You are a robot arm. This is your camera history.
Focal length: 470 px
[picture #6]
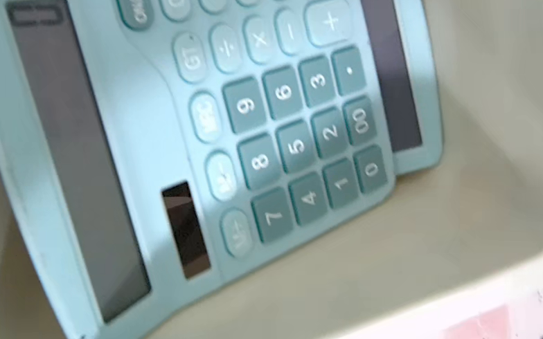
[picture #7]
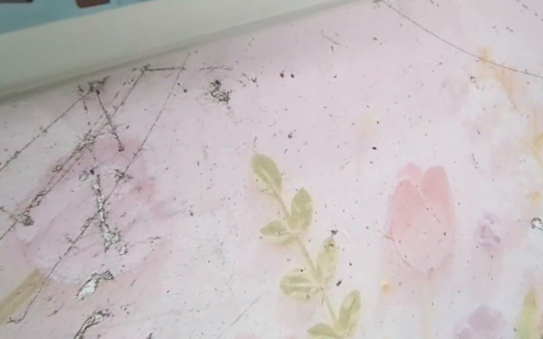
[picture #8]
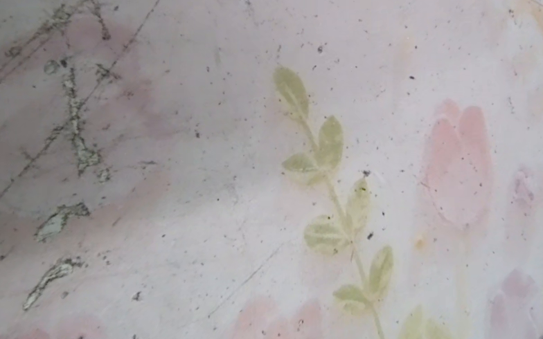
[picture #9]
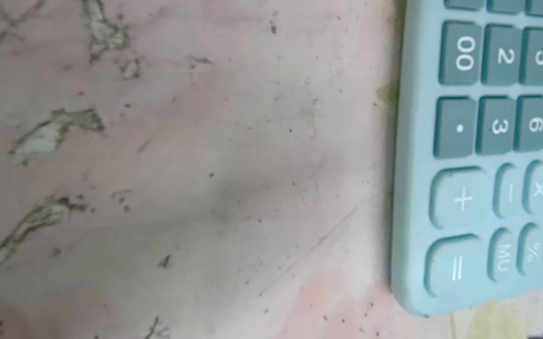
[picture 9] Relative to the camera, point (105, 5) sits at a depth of ten centimetres.
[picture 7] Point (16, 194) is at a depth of twenty-four centimetres.
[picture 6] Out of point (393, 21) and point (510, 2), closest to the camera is point (510, 2).
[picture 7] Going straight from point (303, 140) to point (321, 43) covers six centimetres.
